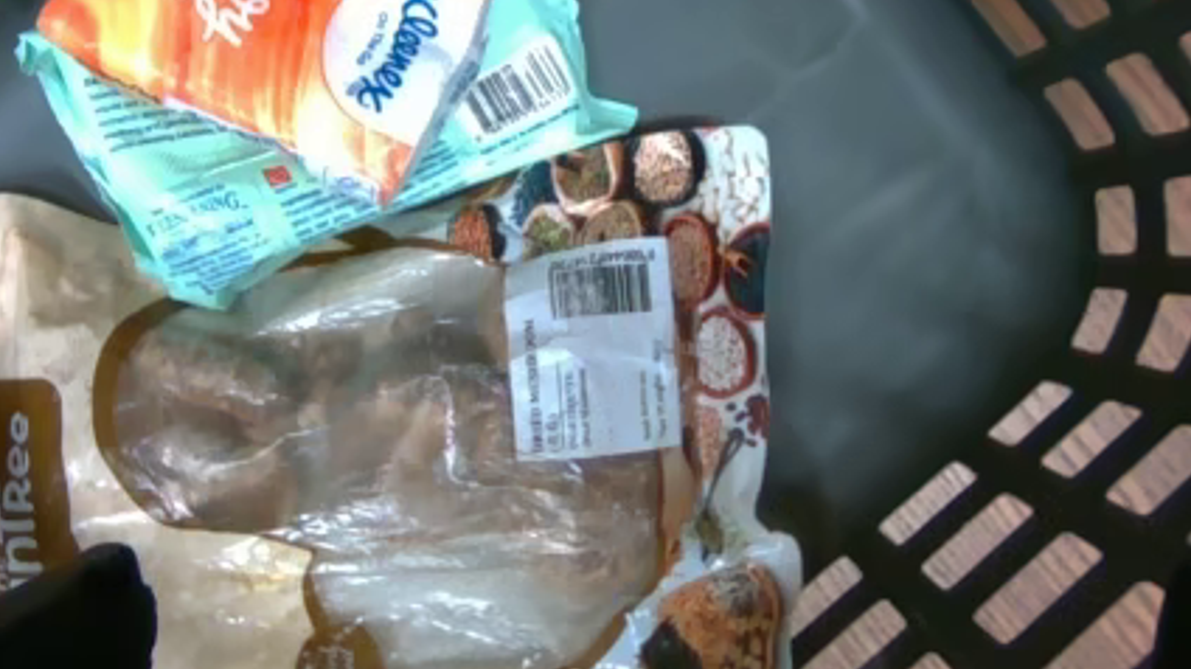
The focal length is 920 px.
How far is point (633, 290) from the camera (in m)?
0.218
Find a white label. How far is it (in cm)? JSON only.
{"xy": [591, 304], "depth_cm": 21.8}
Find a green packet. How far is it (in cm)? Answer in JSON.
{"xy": [214, 198], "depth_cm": 20.9}
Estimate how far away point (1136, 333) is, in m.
0.212
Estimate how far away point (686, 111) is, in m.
0.240
